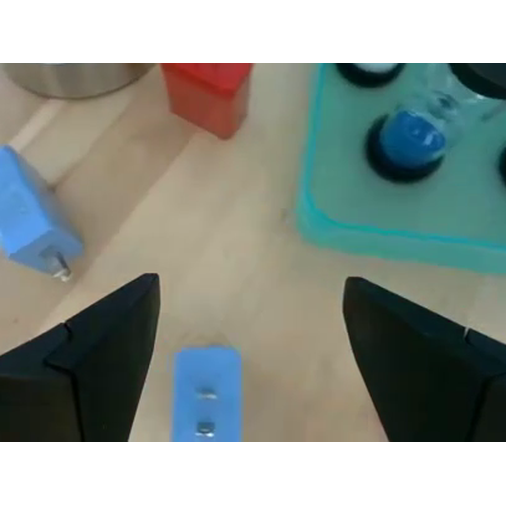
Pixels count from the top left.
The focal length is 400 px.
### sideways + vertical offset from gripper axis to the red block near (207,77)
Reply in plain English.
0.5in to the left and 2.2in up in the end effector's frame.

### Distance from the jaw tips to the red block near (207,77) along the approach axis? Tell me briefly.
Approx. 4.7in.

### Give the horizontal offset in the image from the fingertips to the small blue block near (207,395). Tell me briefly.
Estimate: 0.5in to the left.

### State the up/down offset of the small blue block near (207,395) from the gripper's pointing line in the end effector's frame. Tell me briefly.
Target offset 2.5in down.

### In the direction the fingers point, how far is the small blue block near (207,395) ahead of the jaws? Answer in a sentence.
I'd say 1.2in.

